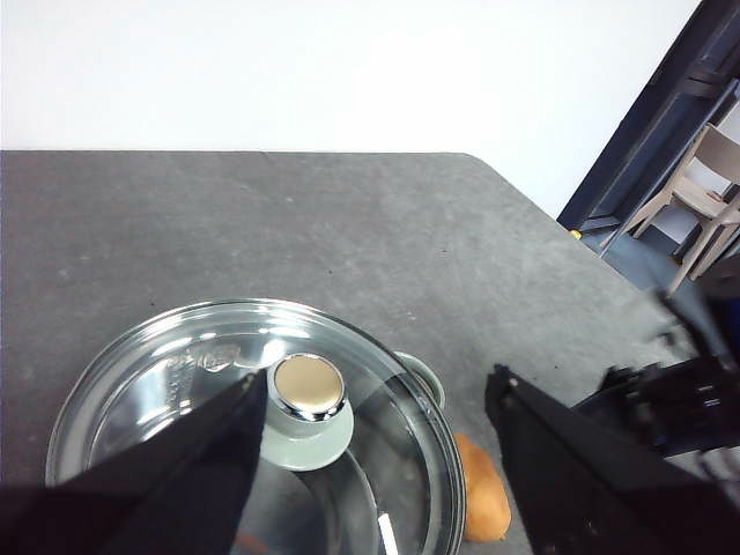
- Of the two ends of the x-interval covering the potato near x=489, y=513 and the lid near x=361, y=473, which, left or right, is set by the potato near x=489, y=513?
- Right.
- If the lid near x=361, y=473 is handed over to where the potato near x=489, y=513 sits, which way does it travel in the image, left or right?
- Right.
